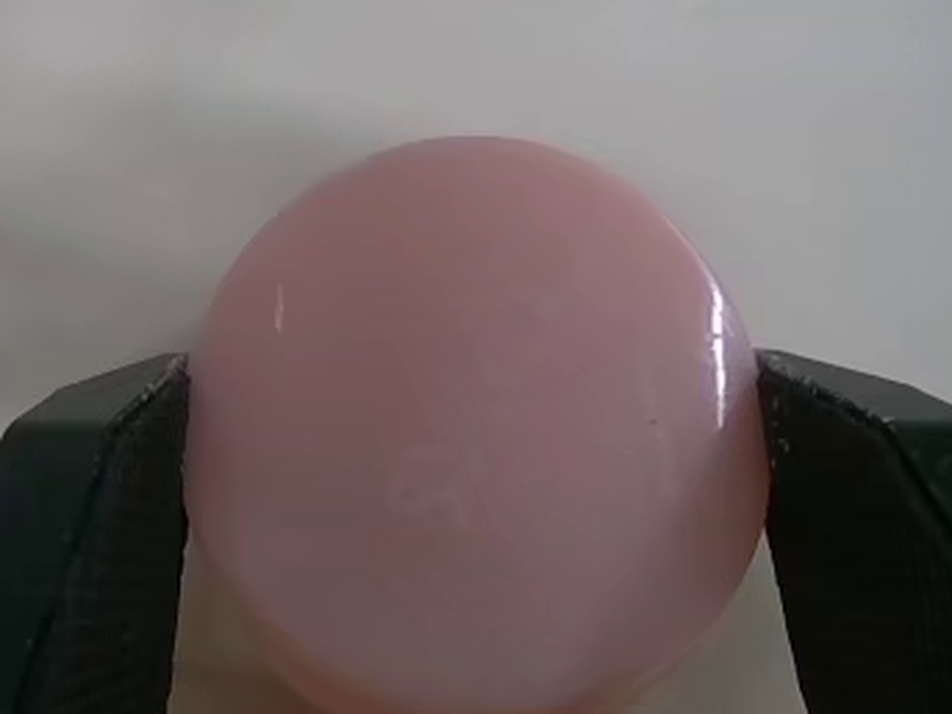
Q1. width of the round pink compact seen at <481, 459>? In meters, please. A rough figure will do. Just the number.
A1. 0.05

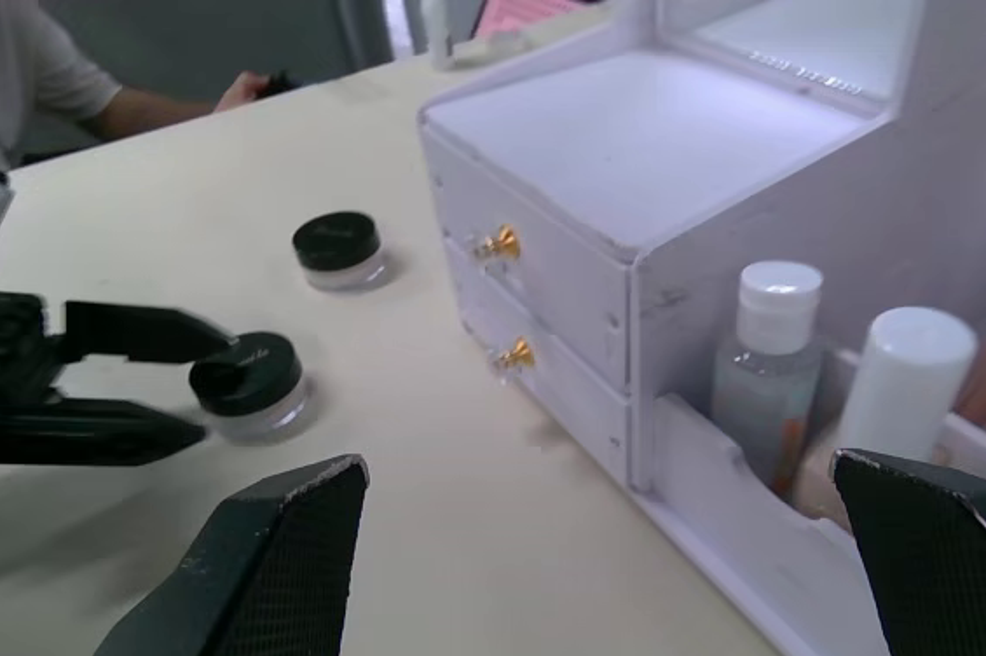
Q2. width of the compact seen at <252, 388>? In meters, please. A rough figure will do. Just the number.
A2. 0.05

